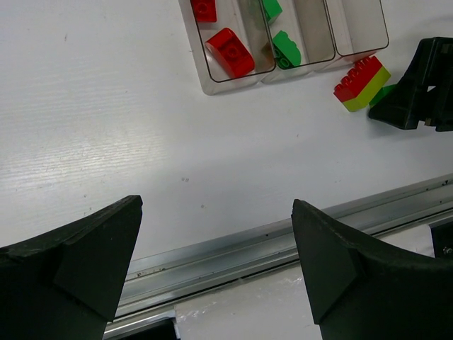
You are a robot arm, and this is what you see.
If you nudge a selection box from the green lego at (x=288, y=56) to the green brick at (x=384, y=91) on this image using arrow keys, do you press right or left?
right
Turn the picture a quarter turn clockwise: would the red lego at (x=225, y=46) be below or above the green brick at (x=384, y=91)?
above
During a left-to-right gripper sweep in the camera's view, is the green lego at (x=288, y=56) reached after or before the gripper's present spot?
after
